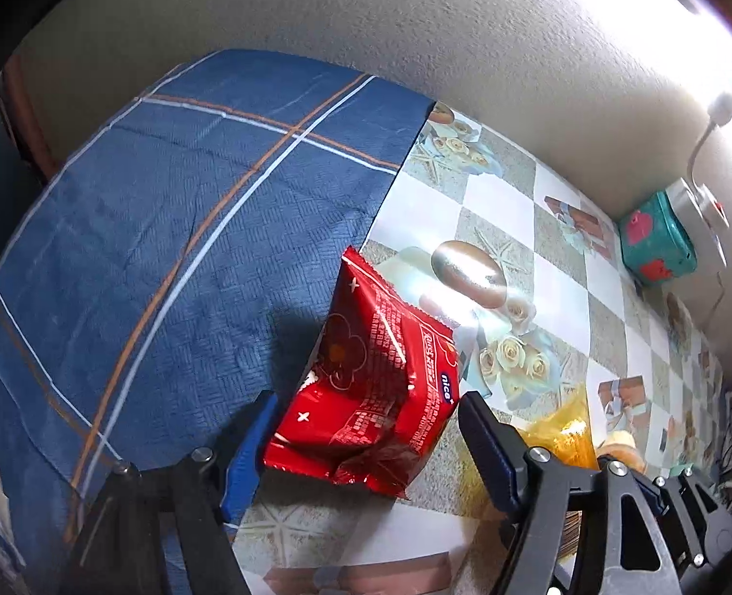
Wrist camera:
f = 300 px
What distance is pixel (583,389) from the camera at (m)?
0.122 m
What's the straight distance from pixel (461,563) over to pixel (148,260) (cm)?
23.3 cm
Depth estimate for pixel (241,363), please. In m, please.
0.122 m
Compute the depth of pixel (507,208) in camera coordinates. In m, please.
0.204 m
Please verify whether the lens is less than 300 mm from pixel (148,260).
yep
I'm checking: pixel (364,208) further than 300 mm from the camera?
nope
